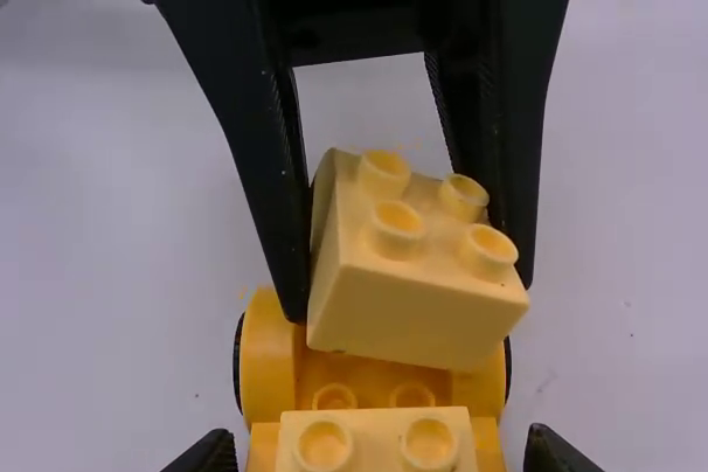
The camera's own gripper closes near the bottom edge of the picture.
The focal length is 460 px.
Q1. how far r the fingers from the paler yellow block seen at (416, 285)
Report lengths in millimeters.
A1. 43 millimeters

